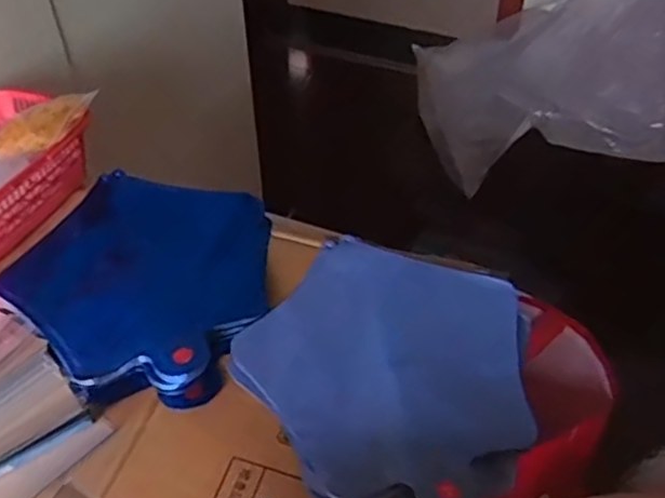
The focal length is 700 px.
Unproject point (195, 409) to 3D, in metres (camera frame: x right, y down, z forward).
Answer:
(-0.108, 0.127, 0.554)

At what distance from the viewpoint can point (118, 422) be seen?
21.34 inches

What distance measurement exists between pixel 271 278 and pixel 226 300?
0.05 m

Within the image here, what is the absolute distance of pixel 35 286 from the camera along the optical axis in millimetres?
640

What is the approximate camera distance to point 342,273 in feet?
2.11

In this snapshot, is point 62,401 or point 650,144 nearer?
point 62,401

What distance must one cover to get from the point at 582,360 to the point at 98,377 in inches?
22.38

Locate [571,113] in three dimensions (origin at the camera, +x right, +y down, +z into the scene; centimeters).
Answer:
(60.8, -34.4, 178.4)

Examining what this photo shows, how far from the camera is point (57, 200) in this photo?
27.46 inches

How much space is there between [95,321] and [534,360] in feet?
1.74

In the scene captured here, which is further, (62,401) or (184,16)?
(184,16)

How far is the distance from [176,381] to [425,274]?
0.795 feet

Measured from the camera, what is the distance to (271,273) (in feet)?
2.12

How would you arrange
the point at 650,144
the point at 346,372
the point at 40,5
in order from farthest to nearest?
the point at 650,144
the point at 40,5
the point at 346,372

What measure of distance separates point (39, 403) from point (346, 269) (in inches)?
11.01

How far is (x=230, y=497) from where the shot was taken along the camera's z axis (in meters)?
0.51

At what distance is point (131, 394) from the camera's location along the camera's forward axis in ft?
1.84

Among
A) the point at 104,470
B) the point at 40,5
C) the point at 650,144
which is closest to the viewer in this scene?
the point at 104,470

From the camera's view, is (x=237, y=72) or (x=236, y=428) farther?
(x=237, y=72)

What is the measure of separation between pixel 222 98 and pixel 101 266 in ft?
2.79

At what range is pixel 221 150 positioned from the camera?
1.49 m

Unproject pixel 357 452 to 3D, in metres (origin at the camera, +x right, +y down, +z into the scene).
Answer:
(0.019, 0.151, 0.523)

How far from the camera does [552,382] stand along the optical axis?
0.85 metres
